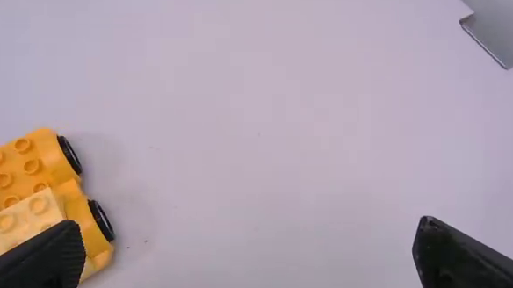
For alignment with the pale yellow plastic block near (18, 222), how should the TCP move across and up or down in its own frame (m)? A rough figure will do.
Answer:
0.11 meters to the left, 0.05 meters down
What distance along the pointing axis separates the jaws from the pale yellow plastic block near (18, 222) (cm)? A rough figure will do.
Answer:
6 centimeters
